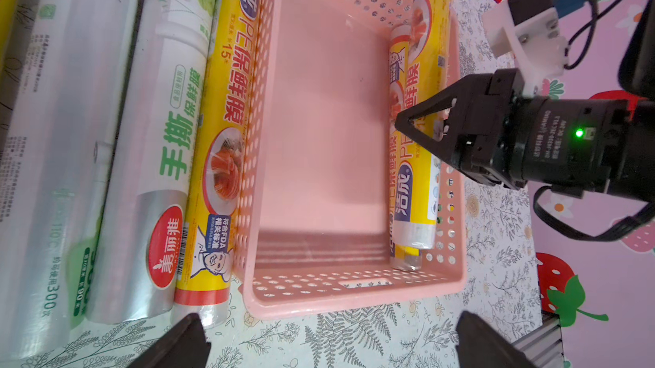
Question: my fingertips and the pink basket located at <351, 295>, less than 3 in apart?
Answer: no

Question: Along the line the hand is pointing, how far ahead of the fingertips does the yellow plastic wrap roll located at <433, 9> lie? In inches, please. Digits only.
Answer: 10.2

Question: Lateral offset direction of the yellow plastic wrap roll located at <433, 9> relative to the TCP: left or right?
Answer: right

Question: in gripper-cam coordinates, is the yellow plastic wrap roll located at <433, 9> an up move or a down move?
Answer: up

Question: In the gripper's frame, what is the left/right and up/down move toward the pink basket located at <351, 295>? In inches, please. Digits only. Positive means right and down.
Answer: (0.5, 3.6)

